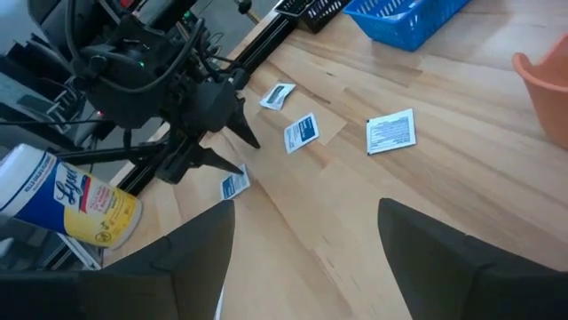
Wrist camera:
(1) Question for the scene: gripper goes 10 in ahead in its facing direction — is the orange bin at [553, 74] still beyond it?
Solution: No
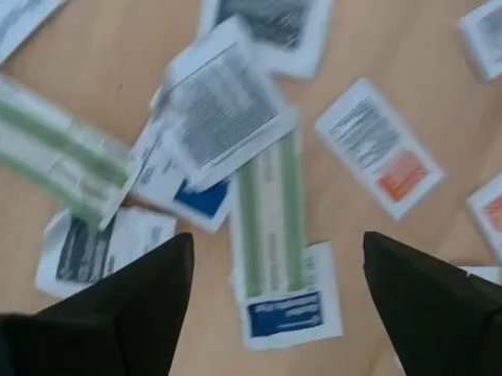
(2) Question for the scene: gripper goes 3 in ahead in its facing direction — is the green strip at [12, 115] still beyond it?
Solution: No
